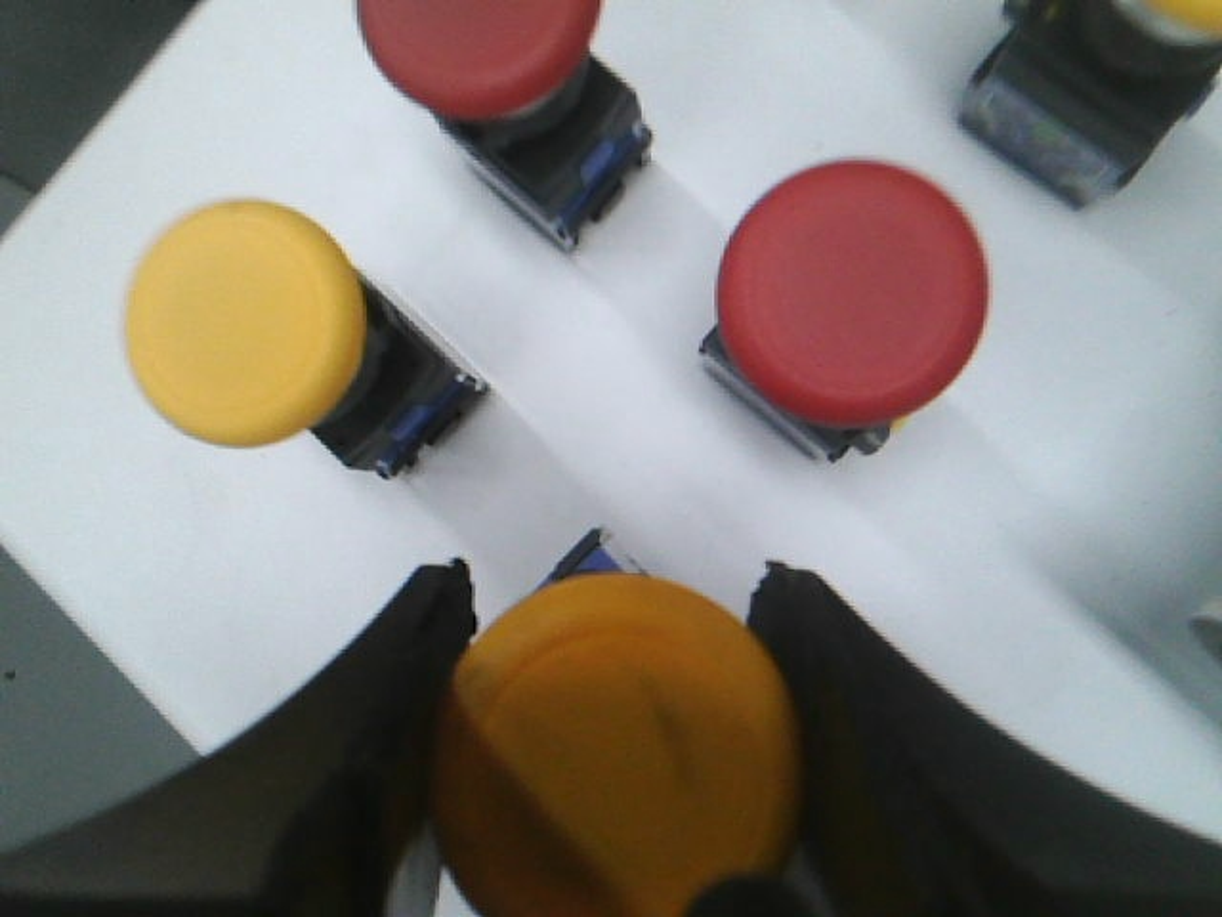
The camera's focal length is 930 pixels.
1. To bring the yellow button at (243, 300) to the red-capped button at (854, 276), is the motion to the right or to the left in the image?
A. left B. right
B
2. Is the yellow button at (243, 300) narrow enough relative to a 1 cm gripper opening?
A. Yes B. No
B
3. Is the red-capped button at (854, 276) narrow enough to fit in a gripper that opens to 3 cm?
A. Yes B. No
B
